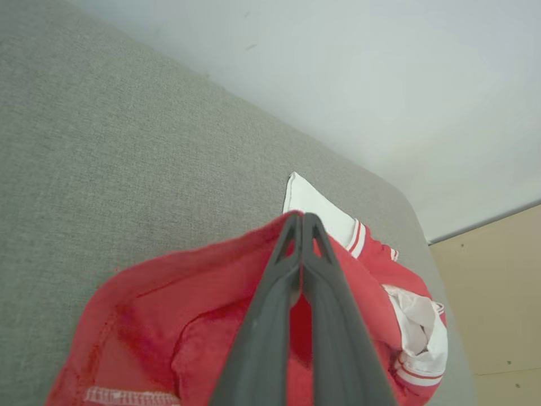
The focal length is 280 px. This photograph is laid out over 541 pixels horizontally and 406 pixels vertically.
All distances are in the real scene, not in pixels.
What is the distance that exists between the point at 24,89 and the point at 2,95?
0.013 meters

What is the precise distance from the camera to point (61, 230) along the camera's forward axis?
16.0cm

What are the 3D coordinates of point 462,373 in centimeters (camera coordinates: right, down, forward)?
(33.6, 30.0, 42.1)

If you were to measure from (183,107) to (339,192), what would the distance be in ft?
0.778

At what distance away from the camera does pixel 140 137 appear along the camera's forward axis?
0.222 meters

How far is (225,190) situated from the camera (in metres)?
0.251

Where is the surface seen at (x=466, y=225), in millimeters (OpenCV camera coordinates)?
(909, 101, 1159)

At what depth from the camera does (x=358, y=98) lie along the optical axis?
55.4 centimetres

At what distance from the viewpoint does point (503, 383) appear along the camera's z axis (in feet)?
2.975

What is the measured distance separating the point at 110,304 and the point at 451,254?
55.89 inches

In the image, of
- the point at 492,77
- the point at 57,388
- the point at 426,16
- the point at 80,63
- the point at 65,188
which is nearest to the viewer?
the point at 57,388

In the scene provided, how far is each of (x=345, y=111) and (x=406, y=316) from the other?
444mm

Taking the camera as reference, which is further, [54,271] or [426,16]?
[426,16]

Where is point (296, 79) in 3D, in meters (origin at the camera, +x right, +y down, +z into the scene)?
(0.049, -0.229, 0.509)

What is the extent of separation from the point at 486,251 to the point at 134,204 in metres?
1.395

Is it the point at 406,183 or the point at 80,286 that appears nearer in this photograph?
the point at 80,286

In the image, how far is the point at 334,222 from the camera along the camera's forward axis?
0.335 m

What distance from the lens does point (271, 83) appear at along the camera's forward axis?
0.511 metres

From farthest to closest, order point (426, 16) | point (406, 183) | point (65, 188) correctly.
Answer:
point (406, 183)
point (426, 16)
point (65, 188)

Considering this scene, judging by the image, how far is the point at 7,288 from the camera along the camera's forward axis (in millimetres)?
135

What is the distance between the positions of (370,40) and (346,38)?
0.147 ft

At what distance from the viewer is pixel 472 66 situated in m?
0.506

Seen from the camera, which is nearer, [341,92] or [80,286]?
[80,286]
